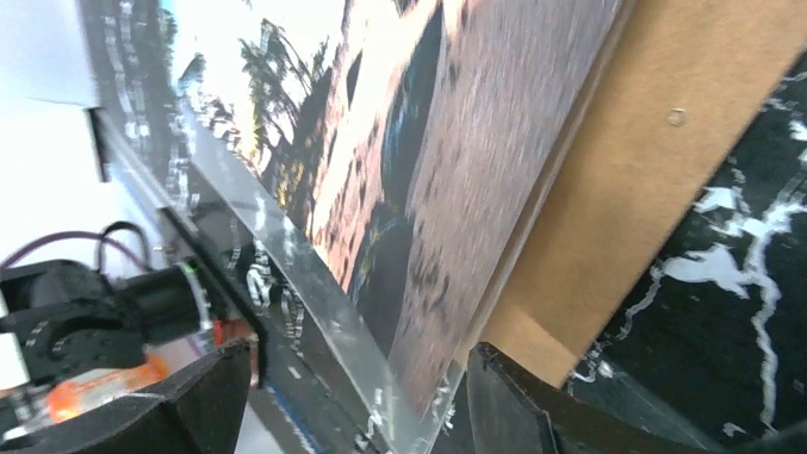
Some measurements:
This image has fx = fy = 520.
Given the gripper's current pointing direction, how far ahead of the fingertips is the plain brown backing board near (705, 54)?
2.7 centimeters
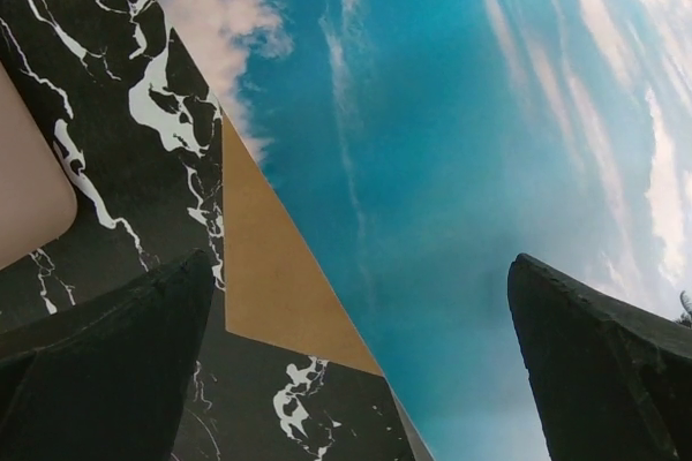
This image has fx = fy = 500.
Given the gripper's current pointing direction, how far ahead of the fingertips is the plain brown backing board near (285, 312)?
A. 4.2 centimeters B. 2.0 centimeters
B
